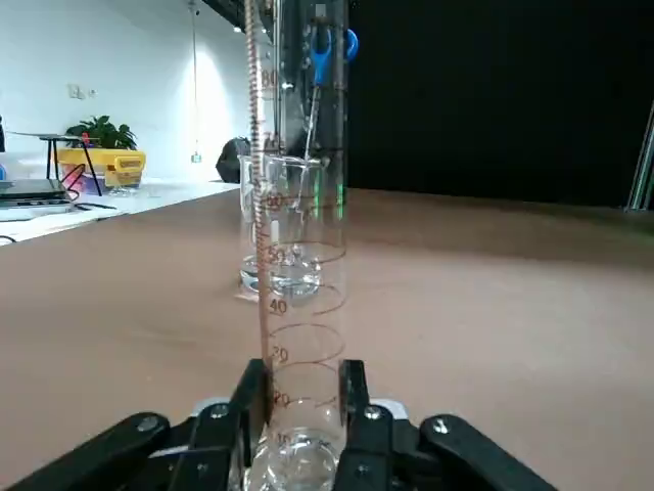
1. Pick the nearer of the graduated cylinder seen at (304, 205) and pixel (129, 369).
the graduated cylinder seen at (304, 205)
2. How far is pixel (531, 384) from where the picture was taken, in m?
0.238 m
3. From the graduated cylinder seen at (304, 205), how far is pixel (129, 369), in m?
0.182 m
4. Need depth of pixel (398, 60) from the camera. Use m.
1.216 m
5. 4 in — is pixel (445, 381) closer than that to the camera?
no
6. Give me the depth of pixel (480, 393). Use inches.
8.9 in
